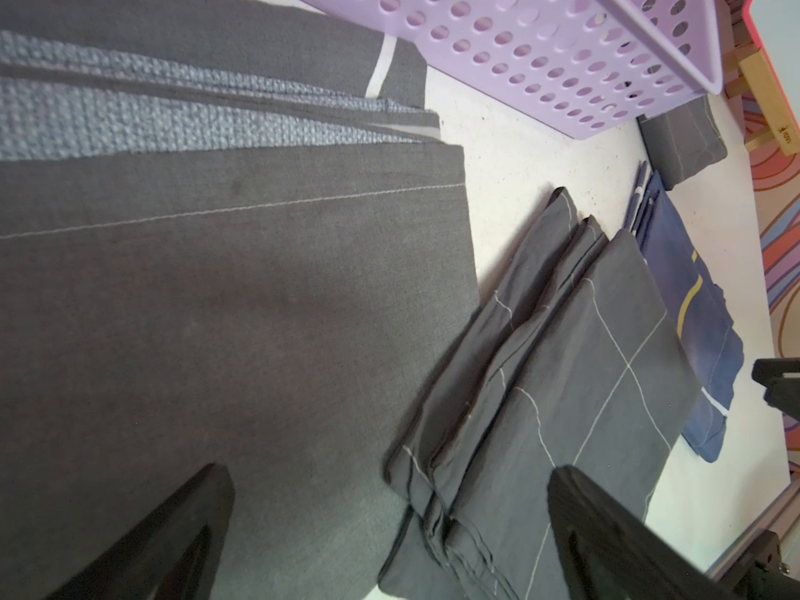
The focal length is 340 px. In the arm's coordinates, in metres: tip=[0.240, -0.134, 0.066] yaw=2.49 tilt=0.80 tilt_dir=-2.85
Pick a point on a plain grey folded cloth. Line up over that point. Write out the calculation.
Plain grey folded cloth: at (167, 312)
Spot straight below the gripper: (318, 439)
Gap right in the picture ≈ -0.058 m
Gap up in the picture ≈ 0.048 m
Picture right, in the arm's axes = (cos(yaw), sin(yaw)) = (cos(2.49), sin(2.49)) = (-0.795, 0.606)
Picture up, in the arm's axes = (-sin(yaw), cos(yaw)) = (-0.606, -0.795)
Move = gap right × picture right + gap up × picture up = -0.058 × (-0.795, 0.606) + 0.048 × (-0.606, -0.795) = (0.017, -0.073) m
Target = tip + move = (0.240, -0.134) + (0.017, -0.073) = (0.257, -0.207) m
Distance to move = √(0.017² + (-0.073)²) = 0.075 m
Already lined up (within 0.02 m)? 0.075 ≥ 0.02, so no
